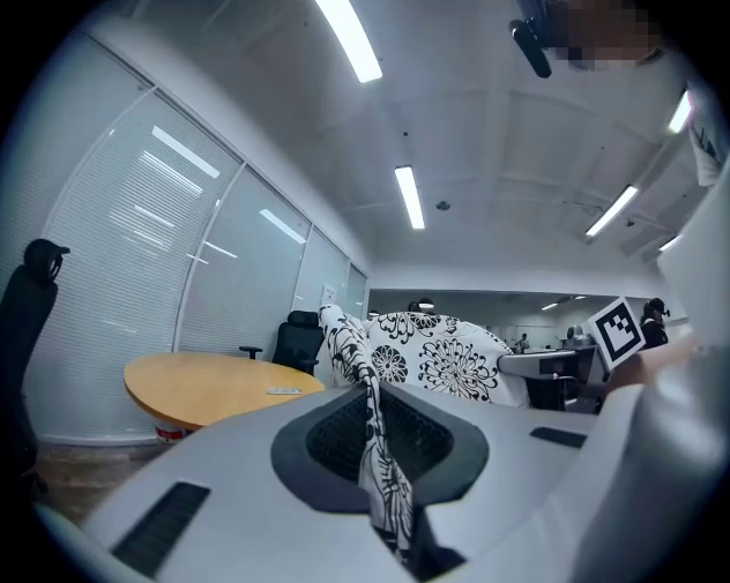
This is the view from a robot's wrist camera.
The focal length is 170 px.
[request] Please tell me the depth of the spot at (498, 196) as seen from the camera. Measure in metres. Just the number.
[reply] 2.42
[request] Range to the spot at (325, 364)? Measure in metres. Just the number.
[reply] 2.44
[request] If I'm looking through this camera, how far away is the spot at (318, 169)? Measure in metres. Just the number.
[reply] 2.17
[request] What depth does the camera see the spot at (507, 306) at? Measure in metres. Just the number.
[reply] 4.75
